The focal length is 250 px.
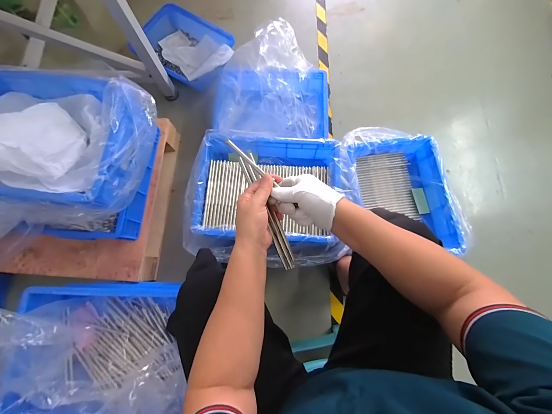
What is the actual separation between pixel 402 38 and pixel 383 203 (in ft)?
2.492

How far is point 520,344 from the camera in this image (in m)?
0.237

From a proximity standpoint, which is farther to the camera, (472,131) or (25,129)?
(472,131)

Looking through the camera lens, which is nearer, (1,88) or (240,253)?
(240,253)

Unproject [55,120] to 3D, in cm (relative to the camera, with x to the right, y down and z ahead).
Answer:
(-53.6, -21.0, 60.6)

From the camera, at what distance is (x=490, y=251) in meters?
1.060

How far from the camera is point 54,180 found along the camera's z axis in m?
0.539

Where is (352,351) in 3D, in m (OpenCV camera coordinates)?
(0.146, 0.278, 0.477)

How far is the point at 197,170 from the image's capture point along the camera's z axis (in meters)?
0.726

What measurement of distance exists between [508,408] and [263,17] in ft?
4.491

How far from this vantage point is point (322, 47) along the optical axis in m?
1.072

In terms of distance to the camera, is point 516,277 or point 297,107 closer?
point 297,107

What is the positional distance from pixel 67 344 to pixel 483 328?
2.652ft

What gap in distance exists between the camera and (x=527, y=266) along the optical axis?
3.318 feet

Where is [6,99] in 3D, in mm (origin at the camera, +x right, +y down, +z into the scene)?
(-692, -276, 641)

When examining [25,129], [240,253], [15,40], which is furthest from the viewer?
[15,40]

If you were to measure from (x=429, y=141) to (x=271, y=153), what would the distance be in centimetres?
53.7

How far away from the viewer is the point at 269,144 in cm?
74.9

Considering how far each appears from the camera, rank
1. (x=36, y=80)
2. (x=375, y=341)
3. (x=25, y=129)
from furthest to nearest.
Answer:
(x=36, y=80) > (x=25, y=129) > (x=375, y=341)

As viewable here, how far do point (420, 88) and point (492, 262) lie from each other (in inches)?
31.40

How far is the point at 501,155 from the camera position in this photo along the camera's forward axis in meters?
0.926

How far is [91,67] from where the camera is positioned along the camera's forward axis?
1150mm

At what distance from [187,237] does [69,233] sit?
0.313 meters
